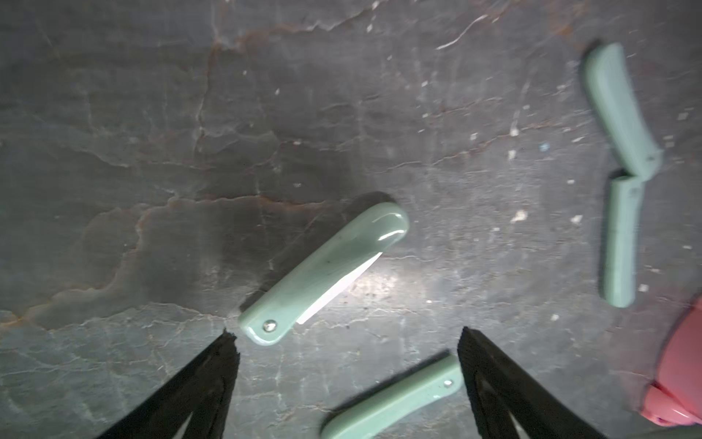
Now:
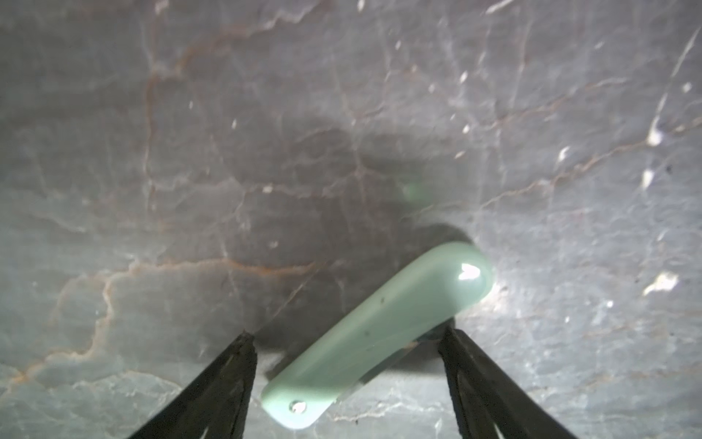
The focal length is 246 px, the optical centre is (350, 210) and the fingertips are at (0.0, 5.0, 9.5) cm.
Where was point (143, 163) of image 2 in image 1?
[196, 112]
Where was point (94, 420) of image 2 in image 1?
[100, 359]
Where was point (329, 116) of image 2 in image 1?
[344, 96]
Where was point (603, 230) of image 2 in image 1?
[493, 183]
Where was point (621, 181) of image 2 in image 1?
[500, 155]
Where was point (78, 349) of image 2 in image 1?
[96, 283]
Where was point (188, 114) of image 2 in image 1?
[242, 79]
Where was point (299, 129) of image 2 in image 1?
[323, 102]
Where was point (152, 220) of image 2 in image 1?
[197, 160]
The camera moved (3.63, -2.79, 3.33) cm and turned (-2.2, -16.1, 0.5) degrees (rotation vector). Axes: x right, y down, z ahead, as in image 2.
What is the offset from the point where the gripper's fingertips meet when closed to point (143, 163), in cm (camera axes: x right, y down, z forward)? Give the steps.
Match in image 1: (196, 112)
Lens distortion: small
With the camera's turn undone = (196, 112) rotated by (2.2, 16.1, -0.5) degrees = (277, 114)
Disparity in x = 277 − 143 = 134 px
Pixels from centre = 277 − 350 = -73 px
Depth = (focal length × move right − pixels from centre × move ahead) ÷ disparity = (246 × 3.63 − (-73) × 3.33) ÷ 134 = (892.98 − (-243.09)) ÷ 134 = 1136.07 ÷ 134 = 8.5 cm
Right of the camera = (x − centre x) × depth ÷ focal length = (143 − 350) × 8.5 ÷ 246 = -7.2 cm
Down from the camera = (y − centre y) × depth ÷ focal length = (163 − 210) × 8.5 ÷ 246 = -1.6 cm
Offset = (right, down, depth) − fingertips = (-7.2, -1.6, 8.5) − (0.0, 5.0, 9.5) = (-7.2, -6.6, -1.0) cm
Would closing now pinch that exact spot? no
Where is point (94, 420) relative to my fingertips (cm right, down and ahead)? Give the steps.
Match in image 1: (100, 359)
Lens distortion: small
With the camera's turn undone = (100, 359) rotated by (2.2, 16.1, -0.5) degrees = (216, 321)
Disparity in x = 216 − 94 = 122 px
Pixels from centre = 216 − 350 = -134 px
Depth = (focal length × move right − pixels from centre × move ahead) ÷ disparity = (246 × 3.63 − (-134) × 3.33) ÷ 122 = (892.98 − (-446.22)) ÷ 122 = 1339.2 ÷ 122 = 11.0 cm
Right of the camera ≈ -11.5 cm
Down from the camera ≈ 8.8 cm
Offset = (right, down, depth) − fingertips = (-11.5, 8.8, 11.0) − (0.0, 5.0, 9.5) = (-11.5, 3.8, 1.5) cm
Would closing now pinch that exact spot? no
